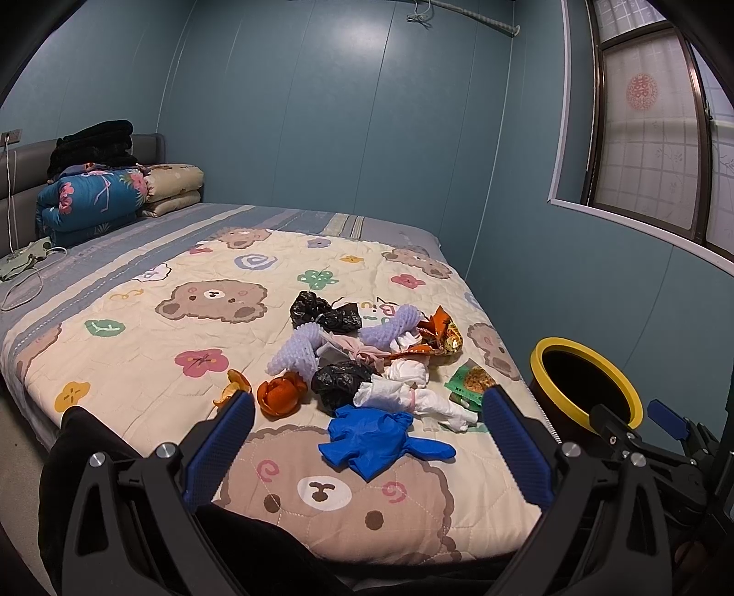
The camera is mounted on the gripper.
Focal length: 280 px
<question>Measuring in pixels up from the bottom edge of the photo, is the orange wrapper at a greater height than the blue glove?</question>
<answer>yes</answer>
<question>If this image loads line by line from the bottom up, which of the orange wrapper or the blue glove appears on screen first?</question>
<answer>the blue glove</answer>
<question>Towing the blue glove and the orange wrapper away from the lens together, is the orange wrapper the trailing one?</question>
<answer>no</answer>
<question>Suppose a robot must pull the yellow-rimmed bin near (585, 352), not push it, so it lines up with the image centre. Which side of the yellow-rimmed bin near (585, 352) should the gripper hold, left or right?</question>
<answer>left</answer>
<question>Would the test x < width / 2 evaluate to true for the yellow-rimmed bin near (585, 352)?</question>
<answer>no</answer>
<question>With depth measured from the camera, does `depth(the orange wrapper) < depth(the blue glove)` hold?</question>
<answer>no</answer>
